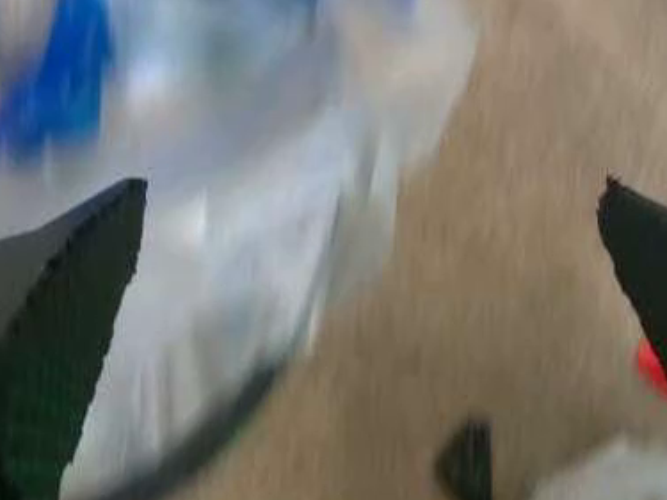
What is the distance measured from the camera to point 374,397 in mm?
463

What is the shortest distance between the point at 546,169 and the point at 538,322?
0.393ft

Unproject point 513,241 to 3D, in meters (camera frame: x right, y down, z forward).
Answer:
(0.166, -0.007, 0.532)

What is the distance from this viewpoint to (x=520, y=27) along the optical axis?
609 millimetres

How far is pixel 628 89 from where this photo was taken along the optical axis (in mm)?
616

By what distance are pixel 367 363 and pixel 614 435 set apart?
0.744 feet

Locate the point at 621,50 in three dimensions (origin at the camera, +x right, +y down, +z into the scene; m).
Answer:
(0.319, -0.165, 0.629)

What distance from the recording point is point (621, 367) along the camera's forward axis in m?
0.530

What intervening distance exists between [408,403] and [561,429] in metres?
0.138

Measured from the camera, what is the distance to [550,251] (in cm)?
54.0

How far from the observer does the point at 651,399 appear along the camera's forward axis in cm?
53.1

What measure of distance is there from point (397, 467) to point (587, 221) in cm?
26.6

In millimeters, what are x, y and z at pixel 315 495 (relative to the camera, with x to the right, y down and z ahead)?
(-13, 135, 433)

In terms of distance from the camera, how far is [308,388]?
0.455m

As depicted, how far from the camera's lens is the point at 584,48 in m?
0.618

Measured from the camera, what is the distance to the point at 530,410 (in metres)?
0.494

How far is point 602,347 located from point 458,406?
15.3cm

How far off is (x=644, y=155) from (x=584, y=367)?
19.9 centimetres
